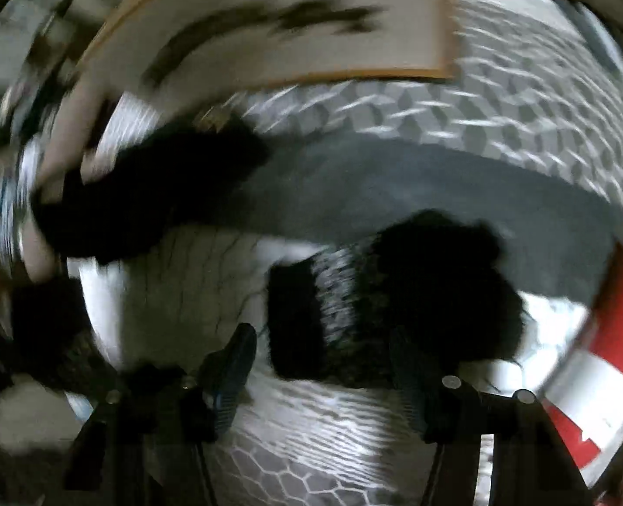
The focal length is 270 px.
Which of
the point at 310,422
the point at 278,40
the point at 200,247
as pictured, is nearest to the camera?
the point at 278,40

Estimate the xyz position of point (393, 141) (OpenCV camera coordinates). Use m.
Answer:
(0.063, -0.087, 0.193)

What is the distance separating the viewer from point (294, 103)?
22.8 centimetres

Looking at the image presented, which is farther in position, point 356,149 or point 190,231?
point 190,231

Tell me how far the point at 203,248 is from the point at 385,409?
21.0 centimetres

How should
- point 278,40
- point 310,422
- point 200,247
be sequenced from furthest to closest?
point 200,247 → point 310,422 → point 278,40

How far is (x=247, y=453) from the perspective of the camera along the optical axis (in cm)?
20.7

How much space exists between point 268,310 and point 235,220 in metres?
0.08

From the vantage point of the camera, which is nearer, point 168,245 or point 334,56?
point 334,56

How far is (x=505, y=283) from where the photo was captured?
0.509ft

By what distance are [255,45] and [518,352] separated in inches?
12.04

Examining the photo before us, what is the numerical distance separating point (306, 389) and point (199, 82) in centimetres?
29.6

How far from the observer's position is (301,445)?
19.1 centimetres

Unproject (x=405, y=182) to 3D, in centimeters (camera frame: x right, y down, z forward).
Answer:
(6.9, -5.3, 18.7)

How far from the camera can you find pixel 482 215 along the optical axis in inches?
6.53

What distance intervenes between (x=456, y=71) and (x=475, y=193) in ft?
0.41

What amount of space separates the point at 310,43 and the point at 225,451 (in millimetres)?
378

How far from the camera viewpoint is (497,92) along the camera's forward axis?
0.17 metres

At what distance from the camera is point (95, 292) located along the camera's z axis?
0.32m

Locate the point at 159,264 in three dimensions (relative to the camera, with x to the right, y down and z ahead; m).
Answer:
(-0.166, 0.010, 0.263)

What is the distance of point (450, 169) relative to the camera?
0.580ft

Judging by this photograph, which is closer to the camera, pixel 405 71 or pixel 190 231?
pixel 405 71

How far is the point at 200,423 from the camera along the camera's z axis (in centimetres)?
6.4
